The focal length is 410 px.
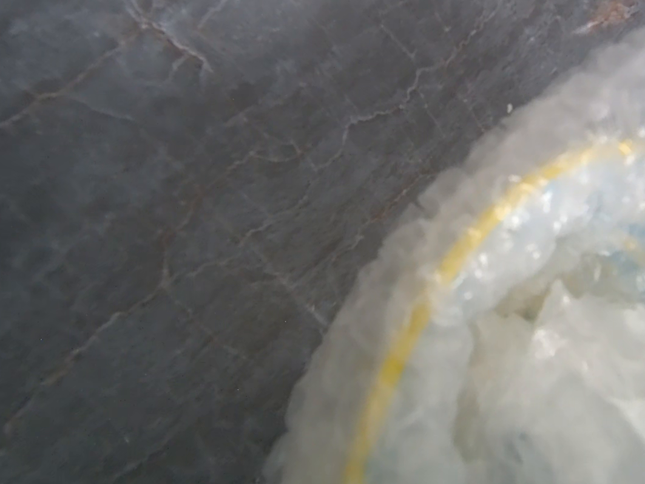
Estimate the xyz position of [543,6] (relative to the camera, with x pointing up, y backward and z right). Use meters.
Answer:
(0.078, -0.125, 0.077)

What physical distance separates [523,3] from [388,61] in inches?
2.26

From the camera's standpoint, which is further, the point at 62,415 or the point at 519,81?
the point at 519,81

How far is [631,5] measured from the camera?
13.4 centimetres

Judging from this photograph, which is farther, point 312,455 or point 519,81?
point 519,81

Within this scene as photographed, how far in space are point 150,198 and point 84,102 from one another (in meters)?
0.023

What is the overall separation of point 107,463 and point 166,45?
87 millimetres

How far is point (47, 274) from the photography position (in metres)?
0.100

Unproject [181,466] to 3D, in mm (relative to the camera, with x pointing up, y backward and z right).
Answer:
(-47, -105, -30)

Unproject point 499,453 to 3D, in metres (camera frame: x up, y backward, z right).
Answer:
(-0.045, -0.089, 0.040)

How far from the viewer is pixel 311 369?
0.359 feet

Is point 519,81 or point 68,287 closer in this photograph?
point 68,287

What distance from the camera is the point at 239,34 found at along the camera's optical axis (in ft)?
0.348

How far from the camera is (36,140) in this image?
99 mm

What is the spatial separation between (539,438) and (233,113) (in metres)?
0.104

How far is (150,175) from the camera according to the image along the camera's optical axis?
0.103m

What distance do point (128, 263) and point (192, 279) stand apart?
0.52 inches

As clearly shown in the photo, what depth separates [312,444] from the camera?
101 millimetres

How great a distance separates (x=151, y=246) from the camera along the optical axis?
10.3 cm

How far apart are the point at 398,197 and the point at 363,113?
24 millimetres

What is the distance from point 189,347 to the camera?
0.105 metres
